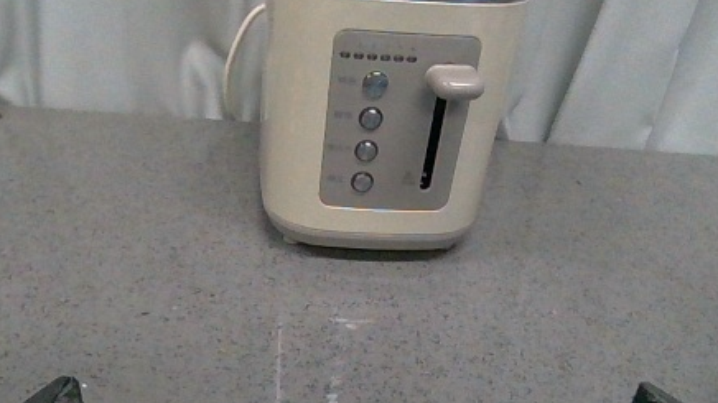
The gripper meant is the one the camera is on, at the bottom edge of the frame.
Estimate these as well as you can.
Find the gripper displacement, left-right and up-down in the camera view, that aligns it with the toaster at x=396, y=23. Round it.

right: 5 cm and up: 1 cm

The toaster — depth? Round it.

37 cm

